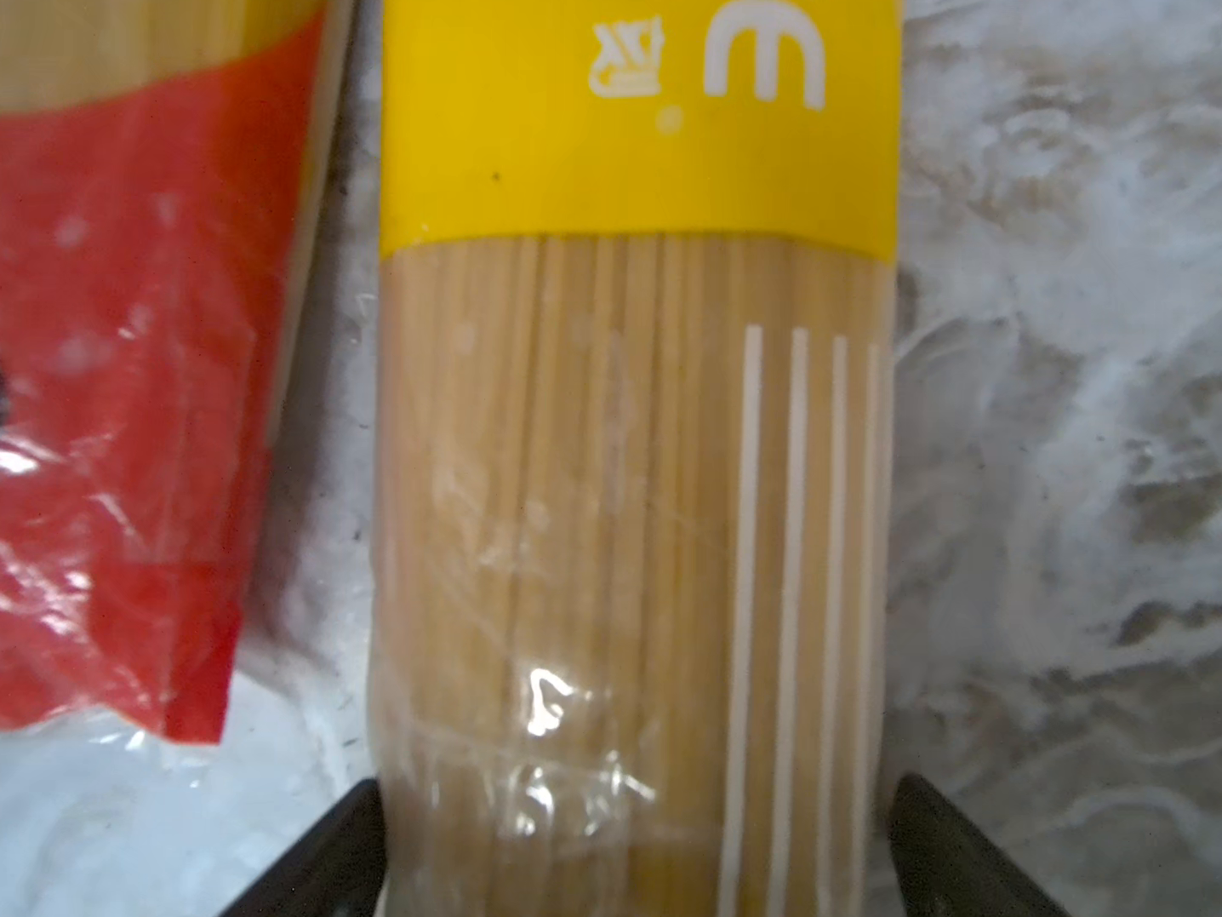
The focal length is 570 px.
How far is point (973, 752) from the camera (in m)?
0.098
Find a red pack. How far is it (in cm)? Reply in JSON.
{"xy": [62, 253], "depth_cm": 7.8}
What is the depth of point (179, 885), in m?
0.106
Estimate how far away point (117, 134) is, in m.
0.079
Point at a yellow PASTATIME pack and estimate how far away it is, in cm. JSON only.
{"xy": [596, 104], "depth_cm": 7.1}
